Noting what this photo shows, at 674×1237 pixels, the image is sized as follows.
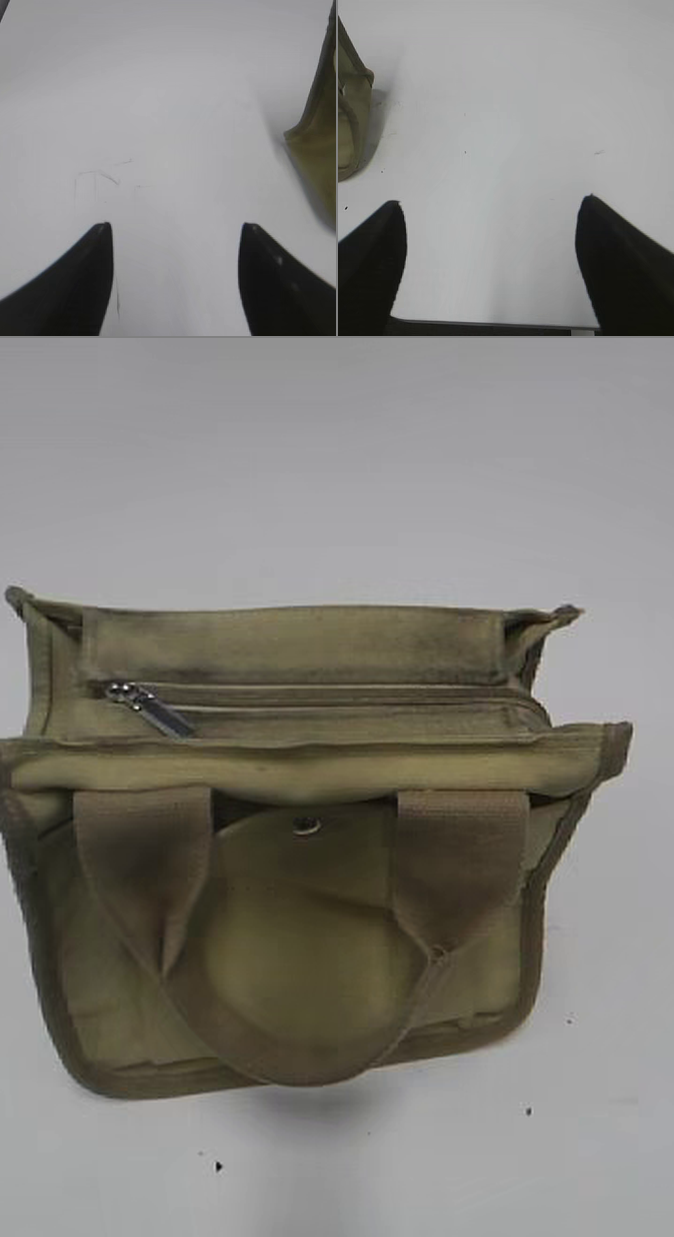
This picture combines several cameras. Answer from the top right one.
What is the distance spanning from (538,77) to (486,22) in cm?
15.0

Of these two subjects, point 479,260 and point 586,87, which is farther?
point 586,87

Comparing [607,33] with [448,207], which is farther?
[607,33]

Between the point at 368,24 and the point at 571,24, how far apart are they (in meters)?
0.325

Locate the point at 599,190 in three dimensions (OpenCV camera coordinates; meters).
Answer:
(0.101, 0.024, 0.378)

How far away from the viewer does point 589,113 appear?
438mm

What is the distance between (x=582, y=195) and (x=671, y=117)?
16.1cm

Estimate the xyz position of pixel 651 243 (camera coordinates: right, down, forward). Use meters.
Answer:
(0.037, 0.019, 0.090)

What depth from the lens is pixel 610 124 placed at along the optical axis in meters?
0.427

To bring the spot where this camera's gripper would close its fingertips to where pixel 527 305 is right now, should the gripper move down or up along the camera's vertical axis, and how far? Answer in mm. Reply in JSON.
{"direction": "down", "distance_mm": 102}

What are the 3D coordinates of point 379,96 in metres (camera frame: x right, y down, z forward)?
(-0.173, -0.098, 0.462)

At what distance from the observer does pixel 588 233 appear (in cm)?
10.9

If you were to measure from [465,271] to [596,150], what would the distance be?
202mm

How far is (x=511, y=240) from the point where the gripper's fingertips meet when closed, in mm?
233

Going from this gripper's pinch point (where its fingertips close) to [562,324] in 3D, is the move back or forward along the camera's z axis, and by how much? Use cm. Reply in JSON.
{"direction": "forward", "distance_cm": 18.7}

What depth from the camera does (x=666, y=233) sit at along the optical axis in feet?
1.152

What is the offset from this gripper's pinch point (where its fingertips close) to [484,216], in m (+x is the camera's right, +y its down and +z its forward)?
(-0.018, 0.030, 0.242)

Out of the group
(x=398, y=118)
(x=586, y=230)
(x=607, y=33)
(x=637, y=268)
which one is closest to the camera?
(x=637, y=268)

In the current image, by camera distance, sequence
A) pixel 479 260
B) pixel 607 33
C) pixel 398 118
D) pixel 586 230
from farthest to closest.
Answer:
pixel 607 33 → pixel 398 118 → pixel 479 260 → pixel 586 230

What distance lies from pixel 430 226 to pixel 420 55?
27.6 cm

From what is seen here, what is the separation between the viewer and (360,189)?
0.385m

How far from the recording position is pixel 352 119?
0.358 meters

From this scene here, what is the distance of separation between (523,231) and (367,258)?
0.901 feet

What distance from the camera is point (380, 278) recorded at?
0.320 feet

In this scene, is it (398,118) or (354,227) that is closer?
(354,227)

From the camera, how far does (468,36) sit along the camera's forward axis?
0.527 meters

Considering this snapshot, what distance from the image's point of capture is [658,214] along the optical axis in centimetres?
36.2
